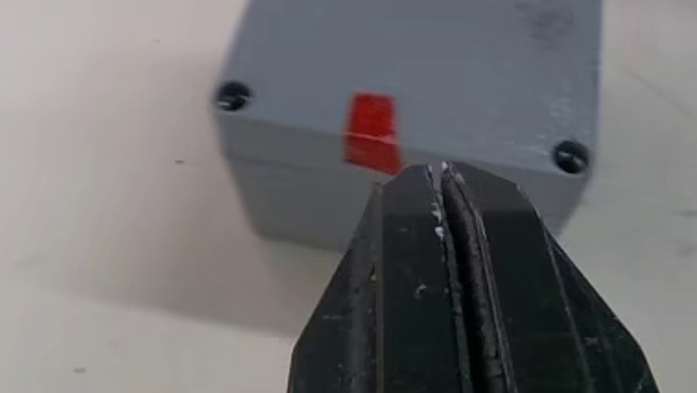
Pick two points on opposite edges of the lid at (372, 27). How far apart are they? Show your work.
Actual span ≈ 7.6 cm
Endpoints: (242, 20), (597, 40)
Span in pixels = √((597 - 242)² + (40 - 20)²) = 356 px
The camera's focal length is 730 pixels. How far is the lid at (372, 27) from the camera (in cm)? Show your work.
Depth = focal length · actual span / span in pixels = 730 · 7.6 / 356 = 15.6 cm
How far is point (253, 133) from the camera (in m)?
0.14
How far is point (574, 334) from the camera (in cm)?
6.3
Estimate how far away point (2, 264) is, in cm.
18.6
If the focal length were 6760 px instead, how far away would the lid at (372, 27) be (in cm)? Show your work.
Depth = focal length · actual span / span in pixels = 6760 · 7.6 / 356 = 144.3 cm
